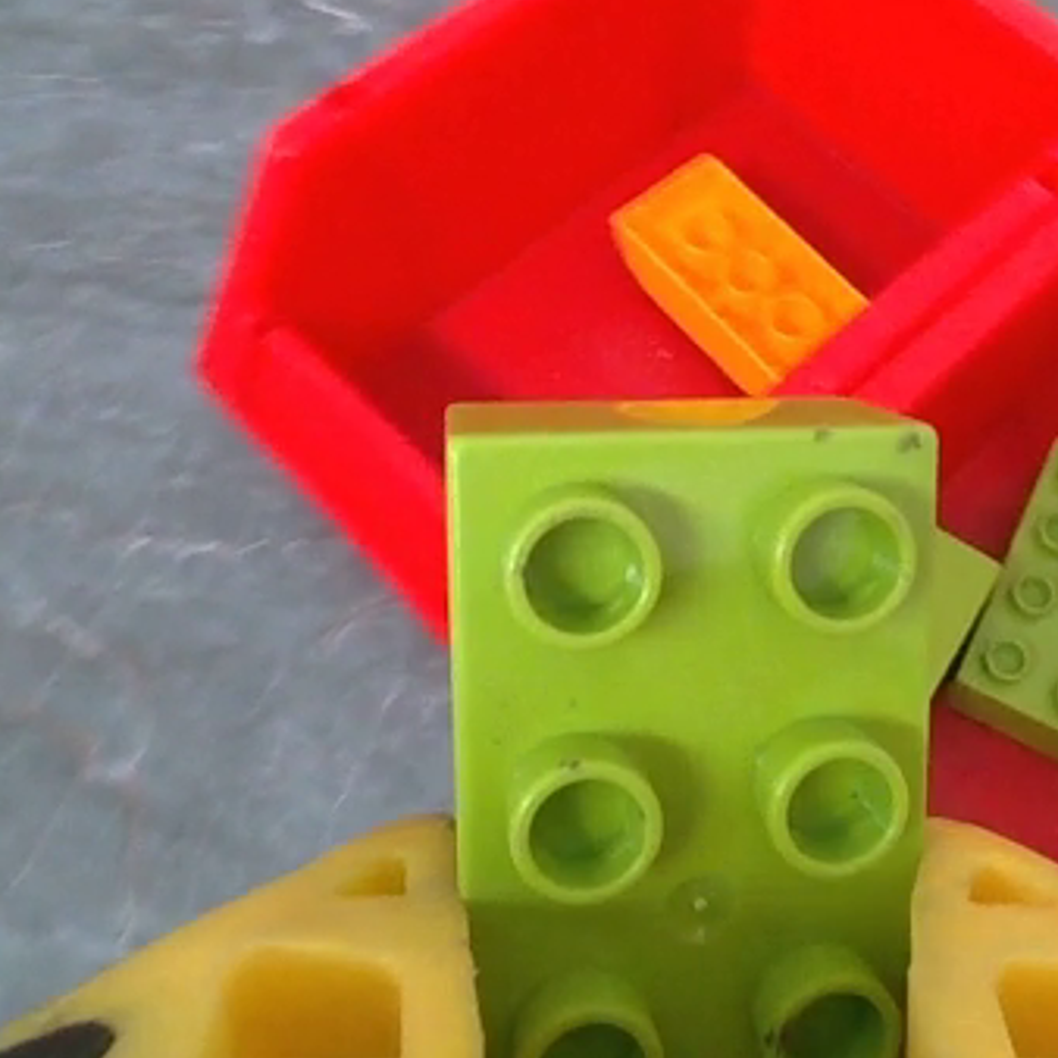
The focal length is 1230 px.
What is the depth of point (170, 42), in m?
0.35
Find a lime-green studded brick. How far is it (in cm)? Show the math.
Pixel: (683, 633)
Opposite edges: (458, 798), (924, 798)
Size in pixels = 924 − 458 = 466 px
Real size ≈ 3.0 cm
Distance from the camera = focal length × real size ÷ size in pixels = 1230 × 3.0 ÷ 466 = 7.9 cm
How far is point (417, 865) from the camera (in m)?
0.08
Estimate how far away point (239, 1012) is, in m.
0.07
